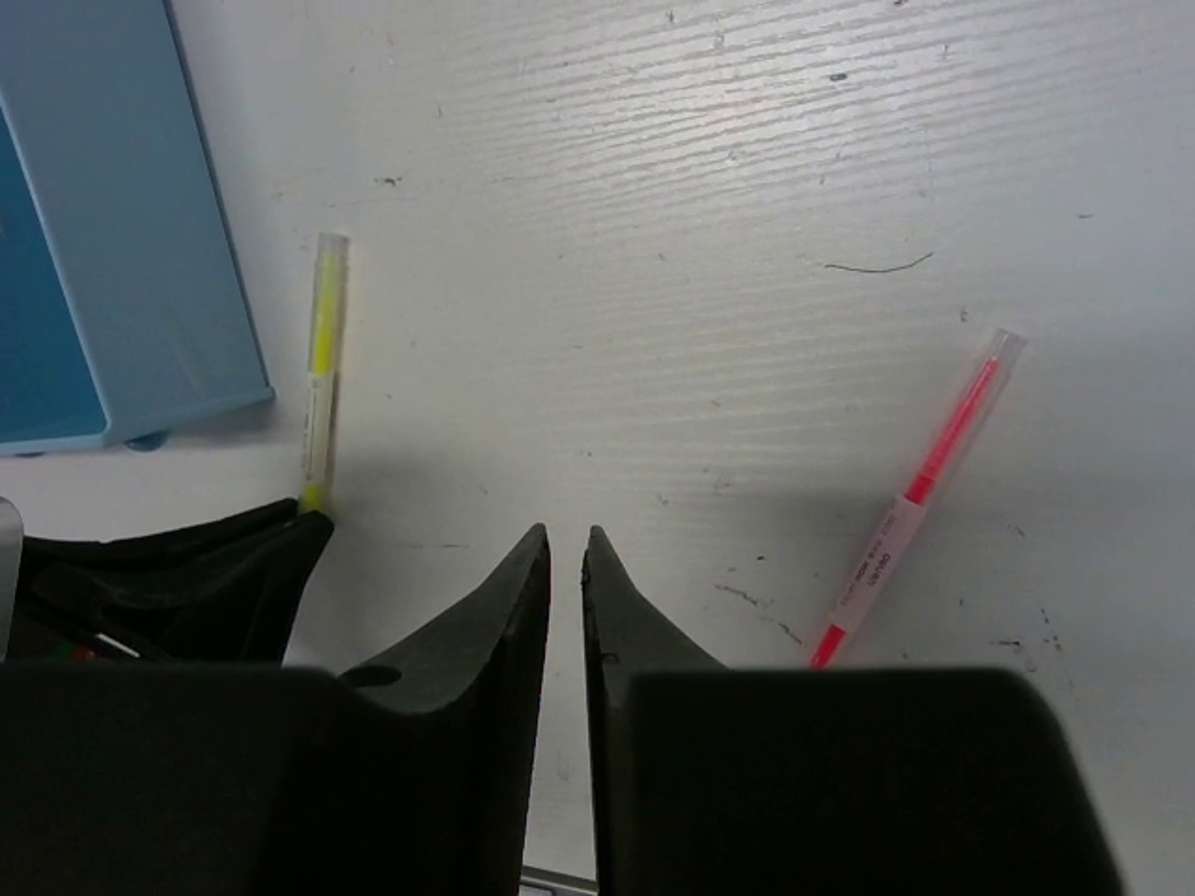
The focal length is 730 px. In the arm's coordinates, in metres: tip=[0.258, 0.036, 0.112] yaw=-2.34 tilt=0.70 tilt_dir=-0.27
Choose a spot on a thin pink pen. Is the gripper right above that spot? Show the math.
Thin pink pen: at (902, 521)
Where the gripper would land: (695, 430)
Offset right in the picture ≈ 0.067 m
Offset up in the picture ≈ -0.020 m
Picture right, in the arm's axes = (cos(yaw), sin(yaw)) = (cos(-2.34), sin(-2.34)) = (-0.696, -0.718)
Picture up, in the arm's axes = (-sin(yaw), cos(yaw)) = (0.718, -0.696)
Move = offset right * picture right + offset up * picture up = 0.067 * (-0.696, -0.718) + (-0.020) * (0.718, -0.696) = (-0.061, -0.034) m
New position = tip + move = (0.258, 0.036) + (-0.061, -0.034) = (0.197, 0.002) m
Length of the move = sqrt((-0.061)^2 + (-0.034)^2) = 0.070 m
Lined up (within 0.02 m)? 0.070 >= 0.02, so no
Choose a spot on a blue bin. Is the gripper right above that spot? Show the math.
Blue bin: at (126, 327)
Where the gripper would land: (695, 430)
Offset right in the picture ≈ -0.183 m
Offset up in the picture ≈ 0.031 m
Picture right, in the arm's axes = (cos(yaw), sin(yaw)) = (cos(-2.34), sin(-2.34)) = (-0.696, -0.718)
Picture up, in the arm's axes = (-sin(yaw), cos(yaw)) = (0.718, -0.696)
Move = offset right * picture right + offset up * picture up = -0.183 * (-0.696, -0.718) + 0.031 * (0.718, -0.696) = (0.150, 0.110) m
New position = tip + move = (0.258, 0.036) + (0.150, 0.110) = (0.408, 0.146) m
Length of the move = sqrt(0.150^2 + 0.110^2) = 0.186 m
Lined up (within 0.02 m)? 0.186 >= 0.02, so no
